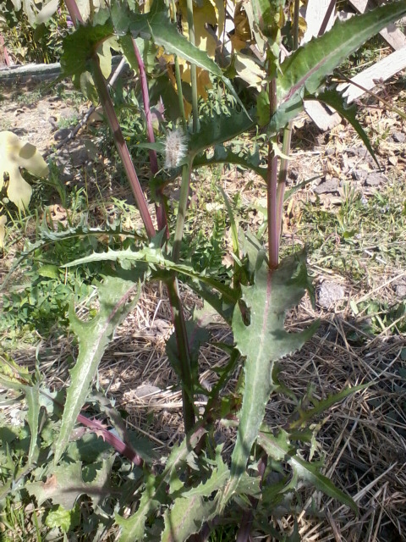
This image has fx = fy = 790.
Q1. How long is the sow thistle leaf near (264, 349)? No need to be exact.
A1. Approximately 22 centimeters

Q2. How far does the camera sit from the wilted leaf near (94, 345)? No need to be exact.
A2. Approximately 70 centimeters

Q3. If you measured the wilted leaf near (94, 345) with a tape, what would you get along its longest side? No need to be exact.
A3. Approximately 17 centimeters

Q4. The sow thistle leaf near (264, 349) is how far from the camera? No need to be exact.
A4. Approximately 66 centimeters

